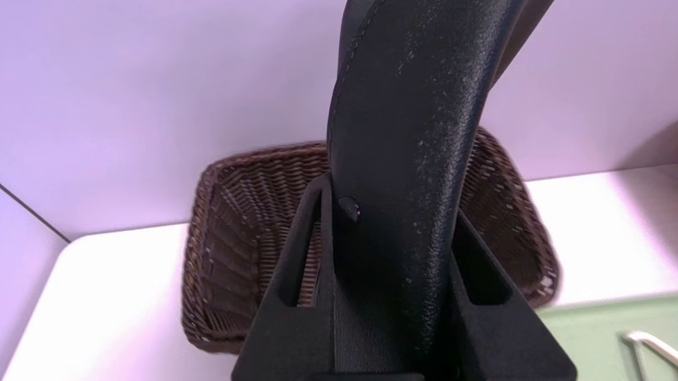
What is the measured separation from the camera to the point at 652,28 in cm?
32.7

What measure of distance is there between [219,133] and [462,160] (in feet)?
1.114

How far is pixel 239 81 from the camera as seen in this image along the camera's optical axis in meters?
0.339

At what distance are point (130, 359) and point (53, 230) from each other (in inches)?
8.33

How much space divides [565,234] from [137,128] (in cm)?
45.5

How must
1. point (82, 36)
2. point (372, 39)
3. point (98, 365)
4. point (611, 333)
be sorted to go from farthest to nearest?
point (98, 365)
point (611, 333)
point (82, 36)
point (372, 39)

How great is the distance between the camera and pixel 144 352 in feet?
1.259

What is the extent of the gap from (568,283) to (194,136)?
40.0 cm

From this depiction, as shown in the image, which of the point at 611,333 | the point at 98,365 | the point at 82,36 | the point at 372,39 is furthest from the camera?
the point at 98,365

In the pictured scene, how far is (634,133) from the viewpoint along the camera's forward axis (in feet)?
1.368

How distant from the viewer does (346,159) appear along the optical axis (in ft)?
0.307

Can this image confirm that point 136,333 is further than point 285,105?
Yes

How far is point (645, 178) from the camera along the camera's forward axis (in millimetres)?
449

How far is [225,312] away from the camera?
0.328 meters

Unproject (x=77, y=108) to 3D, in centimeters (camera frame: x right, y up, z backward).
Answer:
(-23.5, 7.4, -34.9)

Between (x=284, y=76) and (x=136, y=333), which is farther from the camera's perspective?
(x=136, y=333)

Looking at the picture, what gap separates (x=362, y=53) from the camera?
0.296 feet

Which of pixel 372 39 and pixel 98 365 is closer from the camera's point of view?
pixel 372 39

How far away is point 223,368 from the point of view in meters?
0.363

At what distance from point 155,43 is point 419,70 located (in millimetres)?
296

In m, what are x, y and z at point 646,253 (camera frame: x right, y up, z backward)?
(0.319, -0.065, -0.387)

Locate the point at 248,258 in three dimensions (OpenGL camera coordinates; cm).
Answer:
(-9.5, -7.2, -40.7)

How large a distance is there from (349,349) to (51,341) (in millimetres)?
448
